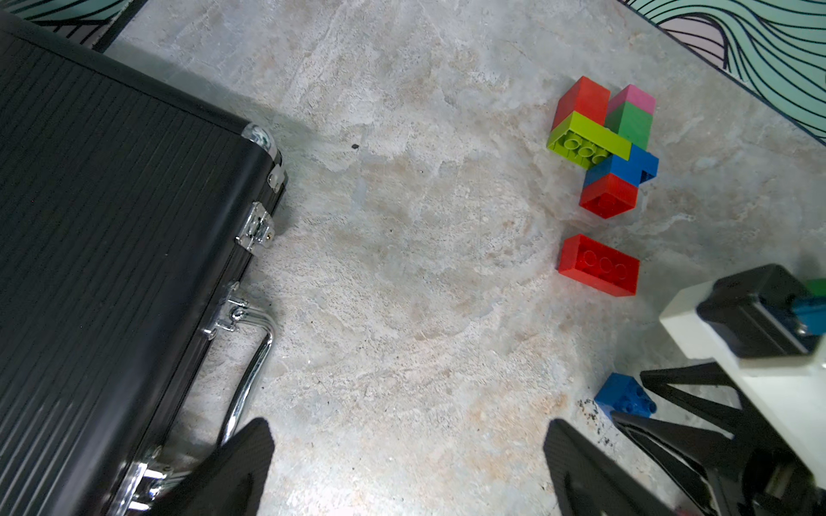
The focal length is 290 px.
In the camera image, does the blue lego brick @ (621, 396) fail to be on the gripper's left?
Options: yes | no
yes
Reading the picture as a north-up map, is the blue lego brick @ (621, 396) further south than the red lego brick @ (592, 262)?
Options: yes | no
yes
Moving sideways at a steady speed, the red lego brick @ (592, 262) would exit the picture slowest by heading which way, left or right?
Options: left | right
left
